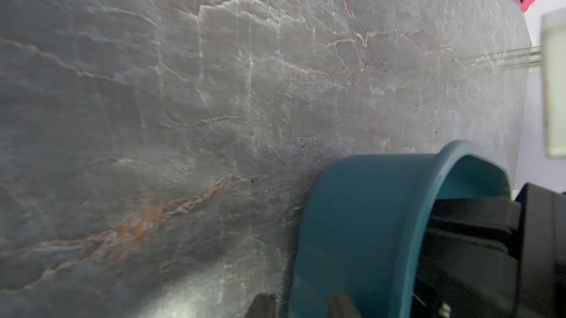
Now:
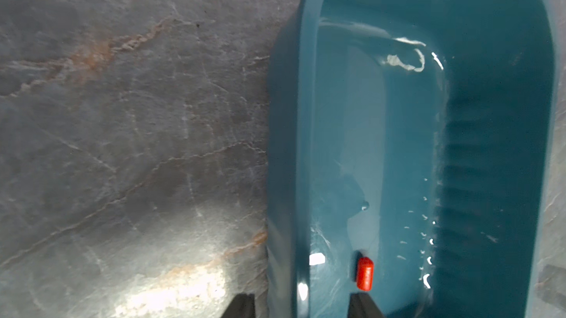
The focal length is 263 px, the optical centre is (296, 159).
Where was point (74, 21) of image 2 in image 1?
[130, 186]
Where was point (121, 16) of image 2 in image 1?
[182, 177]
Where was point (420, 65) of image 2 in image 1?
hidden
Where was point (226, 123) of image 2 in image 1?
[259, 278]
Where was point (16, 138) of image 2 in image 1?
out of view
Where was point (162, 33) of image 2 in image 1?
[218, 192]
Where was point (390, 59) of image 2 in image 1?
hidden
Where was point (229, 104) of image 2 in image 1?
[265, 258]
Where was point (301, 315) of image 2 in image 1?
moved
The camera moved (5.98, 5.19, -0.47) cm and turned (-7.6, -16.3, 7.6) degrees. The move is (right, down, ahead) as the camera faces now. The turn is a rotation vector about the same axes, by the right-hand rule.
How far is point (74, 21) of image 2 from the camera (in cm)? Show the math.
Match in image 1: (130, 186)
Lens distortion: small, but non-square pixels can throw off triangulation
Depth by eye ≈ 10.2 cm
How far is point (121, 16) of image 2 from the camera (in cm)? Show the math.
Match in image 1: (182, 177)
Lens distortion: small, but non-square pixels can throw off triangulation
Depth by eye ≈ 10.8 cm
